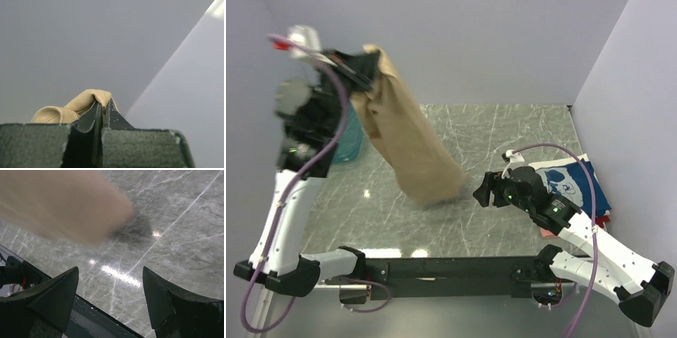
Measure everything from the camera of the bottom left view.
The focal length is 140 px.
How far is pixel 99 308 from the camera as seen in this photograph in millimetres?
358

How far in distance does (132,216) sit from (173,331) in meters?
0.29

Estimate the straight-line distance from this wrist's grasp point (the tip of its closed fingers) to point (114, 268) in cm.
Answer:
19.8

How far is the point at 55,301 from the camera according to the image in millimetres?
93

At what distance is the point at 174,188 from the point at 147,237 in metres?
0.12

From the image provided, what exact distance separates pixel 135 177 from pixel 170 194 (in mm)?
102

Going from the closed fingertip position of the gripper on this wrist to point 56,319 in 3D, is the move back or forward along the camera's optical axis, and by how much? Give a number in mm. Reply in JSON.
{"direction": "back", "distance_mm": 56}

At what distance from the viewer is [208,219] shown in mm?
267

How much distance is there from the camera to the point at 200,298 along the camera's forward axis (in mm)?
68

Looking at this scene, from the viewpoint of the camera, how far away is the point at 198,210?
0.28m

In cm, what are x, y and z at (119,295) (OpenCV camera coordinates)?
(1.1, 10.2, 33.6)

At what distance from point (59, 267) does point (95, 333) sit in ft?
0.70

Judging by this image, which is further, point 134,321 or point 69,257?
point 69,257

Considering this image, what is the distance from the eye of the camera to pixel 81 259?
1.284 ft

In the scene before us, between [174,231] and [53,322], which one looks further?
[174,231]

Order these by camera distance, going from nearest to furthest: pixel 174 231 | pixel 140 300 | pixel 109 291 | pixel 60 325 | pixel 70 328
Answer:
pixel 60 325
pixel 174 231
pixel 140 300
pixel 109 291
pixel 70 328

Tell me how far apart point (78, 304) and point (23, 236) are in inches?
13.53

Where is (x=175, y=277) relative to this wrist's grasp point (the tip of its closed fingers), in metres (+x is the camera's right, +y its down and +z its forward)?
(0.132, 0.032, 0.137)

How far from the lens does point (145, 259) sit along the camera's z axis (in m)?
0.32

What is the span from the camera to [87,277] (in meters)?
0.38

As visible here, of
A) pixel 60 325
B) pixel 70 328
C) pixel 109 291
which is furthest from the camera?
pixel 70 328

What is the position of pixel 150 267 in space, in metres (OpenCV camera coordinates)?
(0.079, 0.032, 0.310)

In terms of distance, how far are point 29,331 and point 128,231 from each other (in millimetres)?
294

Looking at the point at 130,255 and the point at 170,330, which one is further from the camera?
the point at 130,255

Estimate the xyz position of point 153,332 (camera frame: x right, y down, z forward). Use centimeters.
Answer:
(3.0, 6.1, 10.5)

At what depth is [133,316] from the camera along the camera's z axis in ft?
1.04

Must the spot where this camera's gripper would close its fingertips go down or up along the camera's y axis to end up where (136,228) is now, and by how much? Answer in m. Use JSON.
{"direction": "up", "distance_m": 0.078}
